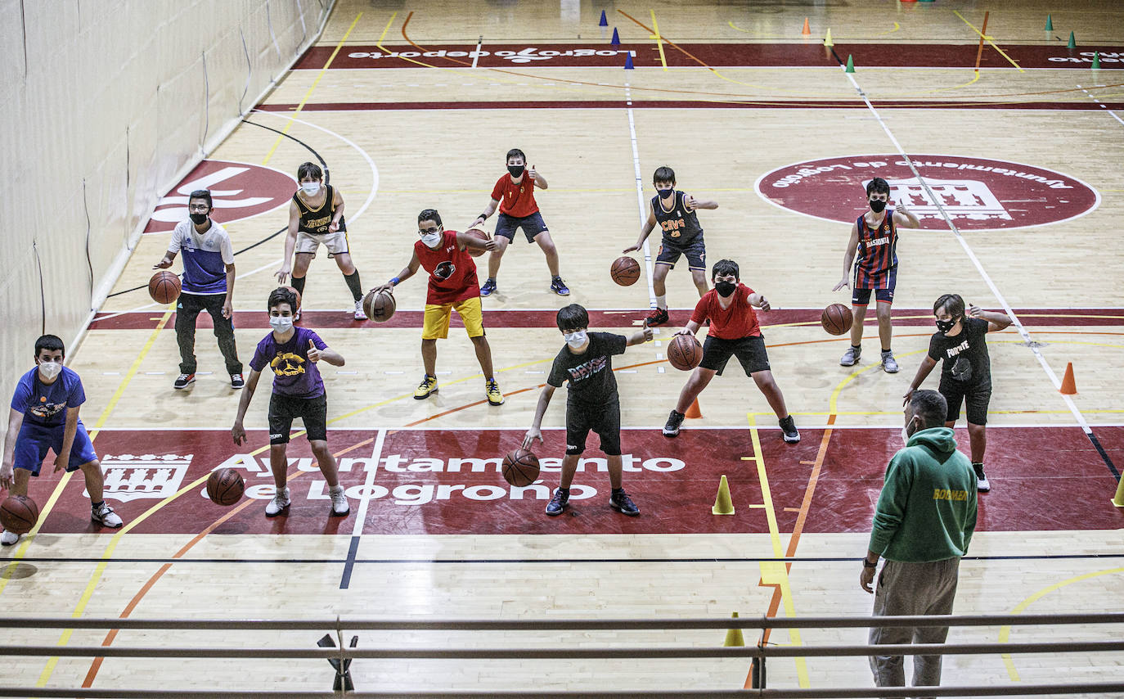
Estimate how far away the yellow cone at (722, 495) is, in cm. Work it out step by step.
Edges: (722, 474), (722, 515)
True span ~ 35.1 cm
Span in pixels = 515 - 474 = 41 px
Focal length ~ 1120 px
Depth = focal length * true span / span in pixels = 1120 * 35.1 / 41 = 958.8 cm
